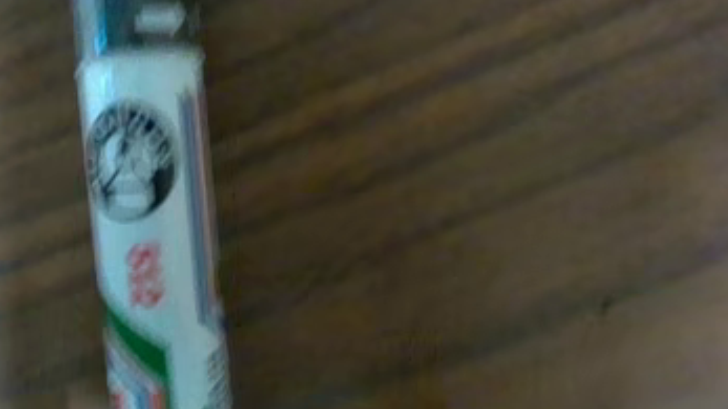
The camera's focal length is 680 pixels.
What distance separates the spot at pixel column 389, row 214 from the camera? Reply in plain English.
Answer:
The spot at pixel column 389, row 214 sits about 96 mm away.
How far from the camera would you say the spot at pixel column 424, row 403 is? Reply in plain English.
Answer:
Close to 100 mm.
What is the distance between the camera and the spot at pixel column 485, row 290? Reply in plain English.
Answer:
I'd say 99 mm.
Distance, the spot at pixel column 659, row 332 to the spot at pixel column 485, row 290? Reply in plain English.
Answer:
Looks like 24 mm.
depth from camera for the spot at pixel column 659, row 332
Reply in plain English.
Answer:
Roughly 102 mm from the viewpoint.
